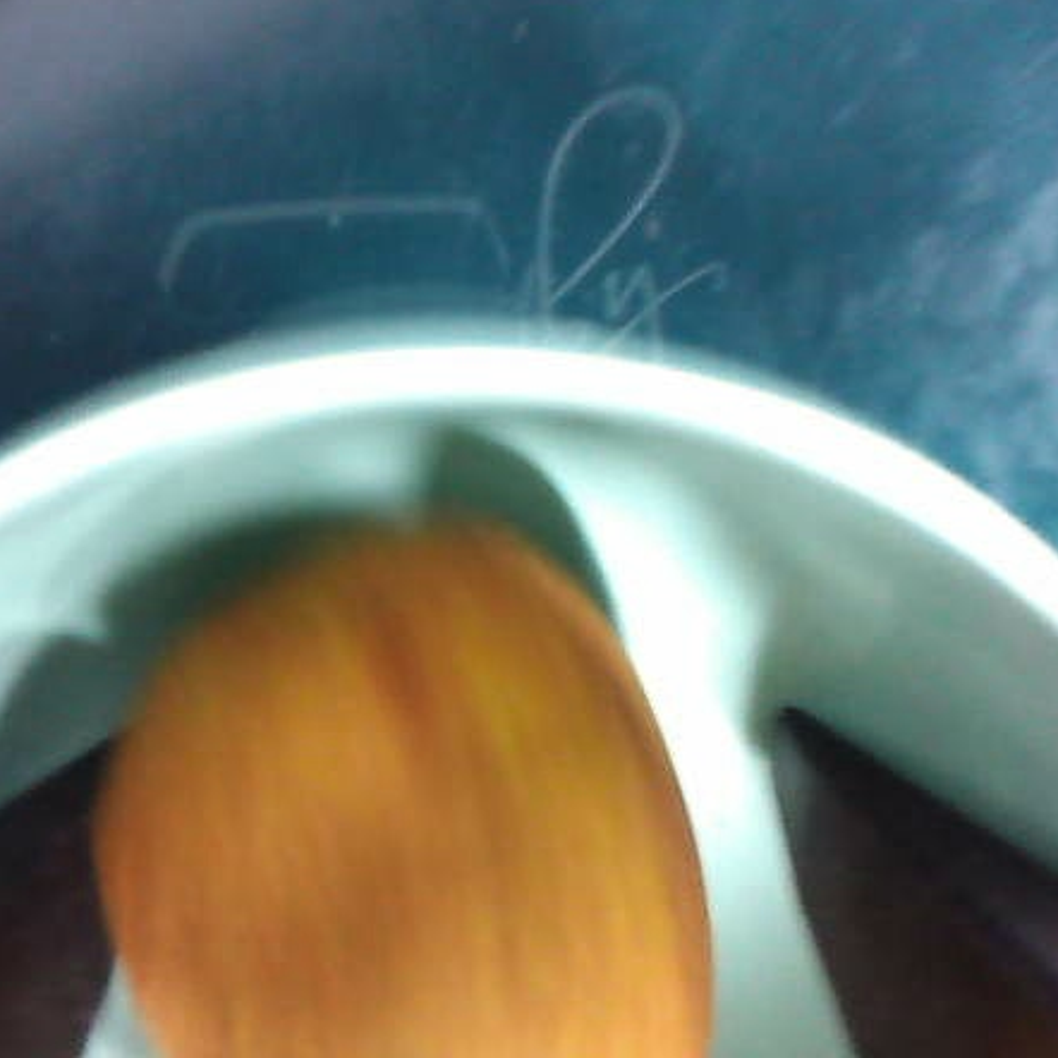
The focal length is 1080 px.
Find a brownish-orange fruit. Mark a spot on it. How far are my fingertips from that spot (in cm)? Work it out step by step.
Where the fingertips would meet: at (479, 746), depth ~ 12.3 cm
Brownish-orange fruit: at (391, 819), depth ~ 8.4 cm
Forward = object depth - fingertip depth = 8.4 - 12.3 = -3.9 cm
Right of the fingertips ~ -0.7 cm
Down from the fingertips ~ -0.4 cm
Distance = sqrt(forward**2 + right**2 + down**2) = sqrt((-3.9)**2 + (-0.7)**2 + (-0.4)**2) = 4.0 cm
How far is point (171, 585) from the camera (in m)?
0.111
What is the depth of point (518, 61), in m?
0.130
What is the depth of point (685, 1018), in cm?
8.7
